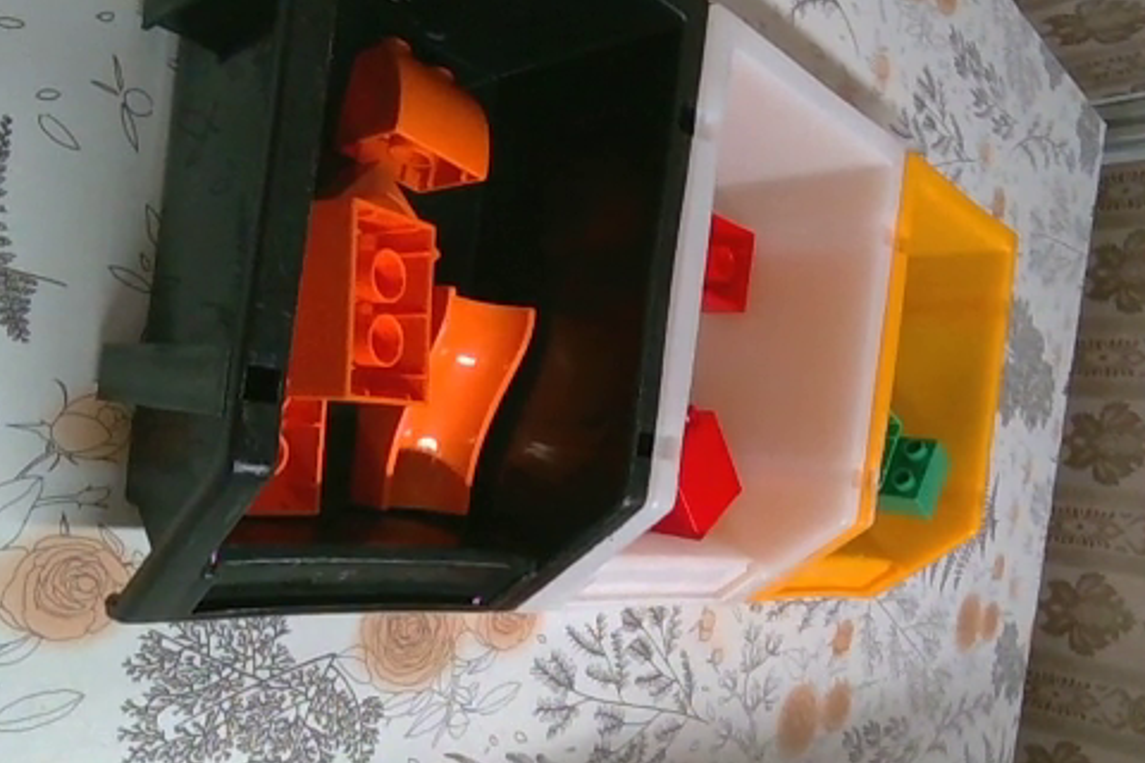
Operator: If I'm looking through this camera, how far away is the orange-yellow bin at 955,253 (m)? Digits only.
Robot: 0.430
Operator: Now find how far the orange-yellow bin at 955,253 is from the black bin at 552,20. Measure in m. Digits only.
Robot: 0.255
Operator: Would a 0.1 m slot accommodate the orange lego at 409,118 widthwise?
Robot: yes
